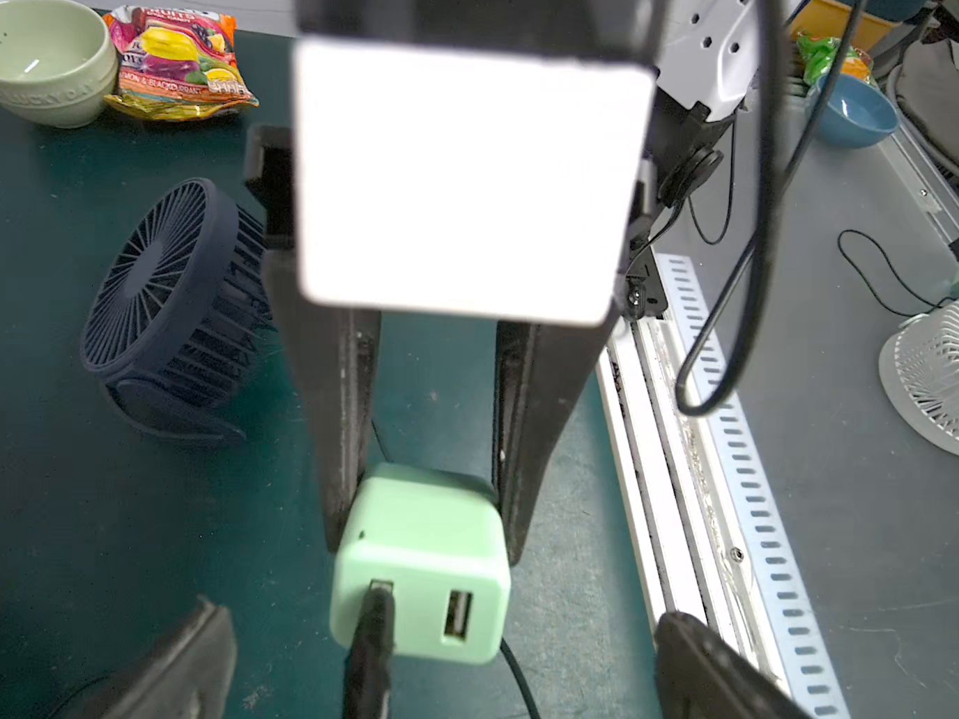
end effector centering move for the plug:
Left 0.6 centimetres, up 0.4 centimetres
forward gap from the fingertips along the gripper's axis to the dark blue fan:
17.7 centimetres
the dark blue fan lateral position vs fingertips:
Left 14.6 centimetres
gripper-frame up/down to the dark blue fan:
Up 0.4 centimetres
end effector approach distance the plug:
1.3 centimetres
